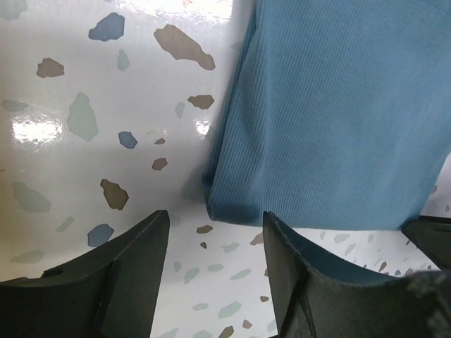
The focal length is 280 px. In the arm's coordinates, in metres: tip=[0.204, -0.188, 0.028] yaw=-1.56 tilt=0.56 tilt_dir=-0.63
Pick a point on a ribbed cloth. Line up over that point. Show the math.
Ribbed cloth: at (334, 140)
Going straight down, the gripper lands at: (212, 212)
Gap right in the image ≈ 0.080 m
Gap up in the image ≈ 0.033 m
Image right, in the arm's axes = (cos(yaw), sin(yaw)) = (cos(-1.56), sin(-1.56)) = (0.011, -1.000)
Image up, in the arm's axes = (-sin(yaw), cos(yaw)) = (1.000, 0.011)
Move = gap right * image right + gap up * image up = 0.080 * (0.011, -1.000) + 0.033 * (1.000, 0.011) = (0.034, -0.080) m
Target = tip + move = (0.204, -0.188) + (0.034, -0.080) = (0.238, -0.268) m
Distance to move = sqrt(0.034^2 + (-0.080)^2) = 0.087 m
Already lined up (within 0.02 m)? 0.087 >= 0.02, so no
